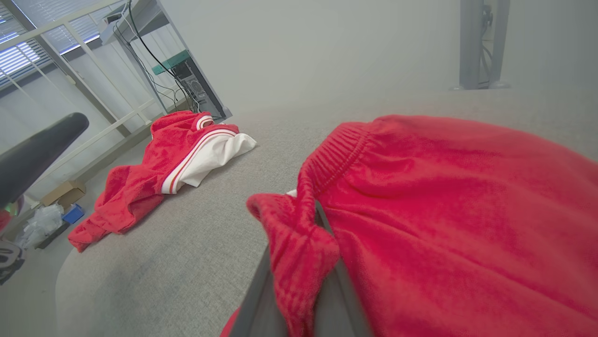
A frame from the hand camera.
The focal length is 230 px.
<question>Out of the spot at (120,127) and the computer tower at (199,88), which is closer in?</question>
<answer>the computer tower at (199,88)</answer>
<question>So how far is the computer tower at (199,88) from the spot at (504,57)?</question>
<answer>177.3 cm</answer>
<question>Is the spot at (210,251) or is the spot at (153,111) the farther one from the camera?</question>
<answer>the spot at (153,111)</answer>
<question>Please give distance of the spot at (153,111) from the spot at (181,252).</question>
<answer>252.2 cm</answer>
